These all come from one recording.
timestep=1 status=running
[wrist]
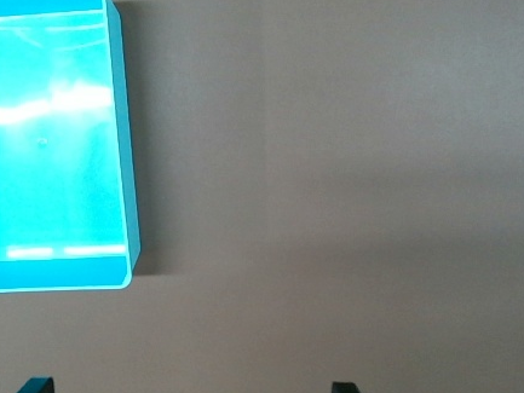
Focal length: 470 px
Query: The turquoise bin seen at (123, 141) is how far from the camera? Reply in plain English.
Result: Around 514 millimetres.
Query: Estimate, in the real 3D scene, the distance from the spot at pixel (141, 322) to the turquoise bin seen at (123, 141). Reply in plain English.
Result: 247 millimetres
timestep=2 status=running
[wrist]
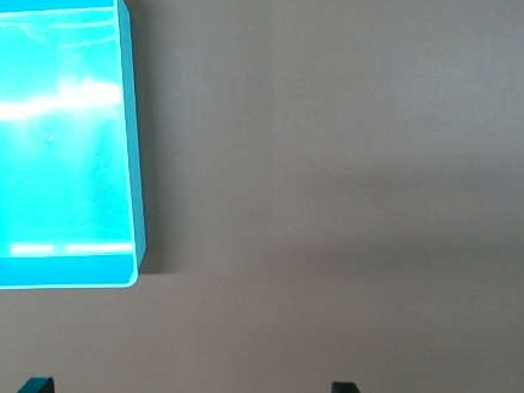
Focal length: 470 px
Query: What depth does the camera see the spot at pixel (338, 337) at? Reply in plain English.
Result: Depth: 625 millimetres.
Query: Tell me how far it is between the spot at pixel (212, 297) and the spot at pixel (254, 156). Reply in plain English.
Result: Looks like 192 millimetres.
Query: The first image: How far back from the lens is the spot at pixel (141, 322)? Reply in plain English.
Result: Roughly 607 millimetres.
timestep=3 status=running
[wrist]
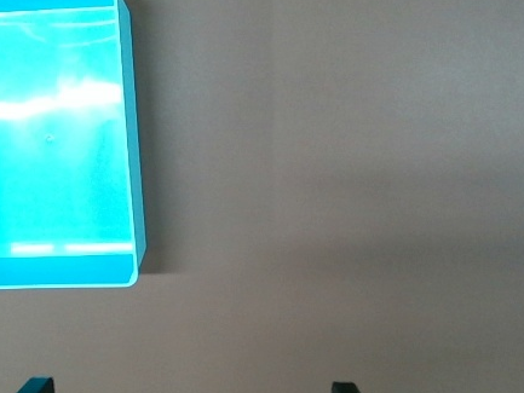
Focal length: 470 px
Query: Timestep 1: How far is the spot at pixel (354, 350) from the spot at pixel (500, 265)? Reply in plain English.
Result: Roughly 217 millimetres.
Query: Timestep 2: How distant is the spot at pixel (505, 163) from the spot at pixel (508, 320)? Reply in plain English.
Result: They're about 208 millimetres apart.
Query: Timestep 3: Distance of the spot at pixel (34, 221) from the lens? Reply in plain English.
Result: Its depth is about 580 millimetres.
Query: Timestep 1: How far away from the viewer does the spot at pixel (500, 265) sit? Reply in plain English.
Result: Somewhere near 624 millimetres.
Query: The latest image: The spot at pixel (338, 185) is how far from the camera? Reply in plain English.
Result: Estimated at 596 millimetres.
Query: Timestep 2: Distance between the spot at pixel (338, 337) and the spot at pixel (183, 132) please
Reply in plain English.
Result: Looks like 335 millimetres.
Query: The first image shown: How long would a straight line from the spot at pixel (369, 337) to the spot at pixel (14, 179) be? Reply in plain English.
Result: About 507 millimetres, straight-line.
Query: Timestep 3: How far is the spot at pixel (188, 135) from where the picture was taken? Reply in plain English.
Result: Close to 576 millimetres.
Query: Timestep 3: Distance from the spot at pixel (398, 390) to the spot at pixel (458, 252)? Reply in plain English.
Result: Best guess: 205 millimetres.
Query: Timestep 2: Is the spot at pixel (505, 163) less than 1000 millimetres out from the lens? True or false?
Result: True
